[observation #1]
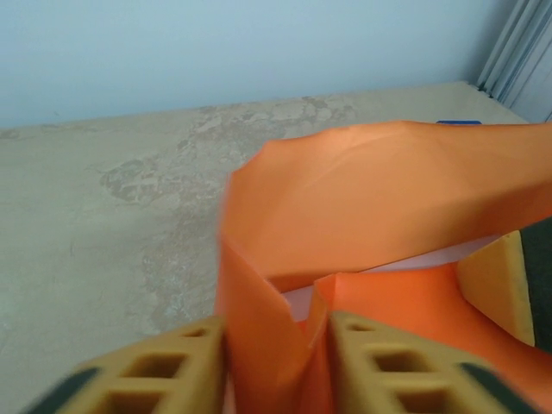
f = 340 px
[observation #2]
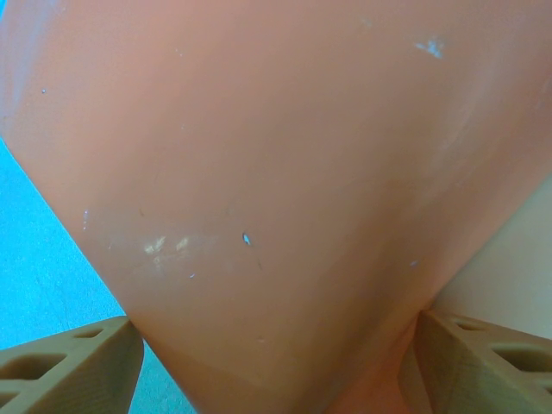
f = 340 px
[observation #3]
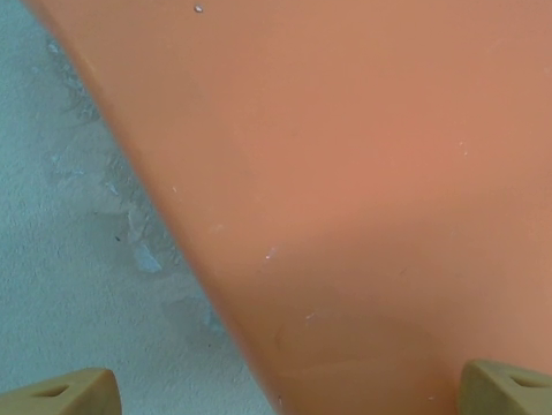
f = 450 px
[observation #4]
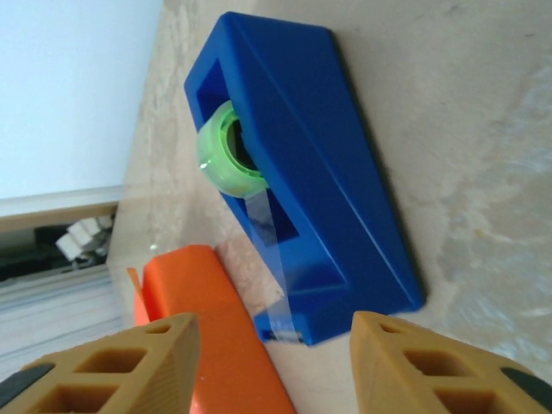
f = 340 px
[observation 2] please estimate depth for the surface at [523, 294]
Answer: Along the camera's viewing axis, the surface at [523, 294] is 99 mm out.
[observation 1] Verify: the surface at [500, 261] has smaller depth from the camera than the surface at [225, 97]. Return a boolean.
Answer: True
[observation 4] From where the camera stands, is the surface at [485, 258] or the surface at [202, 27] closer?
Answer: The surface at [485, 258] and the surface at [202, 27] differ in depth, and the closer of them is the surface at [485, 258].
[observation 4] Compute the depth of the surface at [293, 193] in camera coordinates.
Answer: In camera coordinates, the surface at [293, 193] has a depth of 139 mm.
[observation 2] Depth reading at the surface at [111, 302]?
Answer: The camera sees the surface at [111, 302] at a depth of 197 mm.
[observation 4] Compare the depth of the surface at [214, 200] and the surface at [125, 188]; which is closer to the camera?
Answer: Looking at the surface at [214, 200] and the surface at [125, 188], what sits nearer the lens is the surface at [214, 200].
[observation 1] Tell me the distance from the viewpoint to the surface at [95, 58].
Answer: The camera's distance to the surface at [95, 58] comes out to 477 mm.
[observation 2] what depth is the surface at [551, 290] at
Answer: From the lens, the surface at [551, 290] is about 97 mm away.
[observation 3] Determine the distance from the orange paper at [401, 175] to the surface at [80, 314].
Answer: The surface at [80, 314] lies at a distance from the orange paper at [401, 175] of about 122 mm.
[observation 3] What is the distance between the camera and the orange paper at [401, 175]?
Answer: The orange paper at [401, 175] appears at a camera distance of 101 mm.
